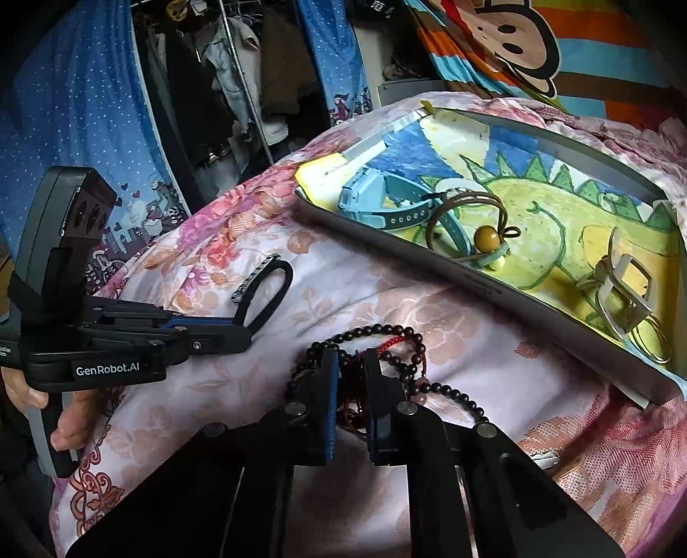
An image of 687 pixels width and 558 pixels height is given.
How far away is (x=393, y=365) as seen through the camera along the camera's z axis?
138 millimetres

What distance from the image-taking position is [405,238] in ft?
0.649

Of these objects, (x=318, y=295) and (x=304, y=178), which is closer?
(x=318, y=295)

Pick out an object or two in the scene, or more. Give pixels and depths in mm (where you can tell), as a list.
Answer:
- white clip (545, 462)
- blue watch (378, 206)
- yellow bead (485, 236): 148 mm
- dinosaur-print tray (472, 281): 138 mm

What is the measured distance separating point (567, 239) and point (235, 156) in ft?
4.611

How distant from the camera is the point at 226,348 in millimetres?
152

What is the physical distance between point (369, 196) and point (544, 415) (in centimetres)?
19.4

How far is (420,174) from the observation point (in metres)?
0.250

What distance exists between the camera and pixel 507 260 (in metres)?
0.159

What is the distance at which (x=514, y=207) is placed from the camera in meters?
0.187

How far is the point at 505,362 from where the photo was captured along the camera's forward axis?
0.408 ft

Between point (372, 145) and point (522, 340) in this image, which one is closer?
point (522, 340)

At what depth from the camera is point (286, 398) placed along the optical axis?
13.9cm

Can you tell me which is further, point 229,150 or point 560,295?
point 229,150

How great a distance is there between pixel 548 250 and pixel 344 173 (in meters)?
0.204

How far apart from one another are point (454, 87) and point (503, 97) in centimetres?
25.9

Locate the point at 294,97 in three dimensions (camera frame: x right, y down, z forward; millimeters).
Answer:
(-195, -742, 806)

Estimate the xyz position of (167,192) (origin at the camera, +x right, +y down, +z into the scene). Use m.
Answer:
(-0.558, -0.304, 0.651)
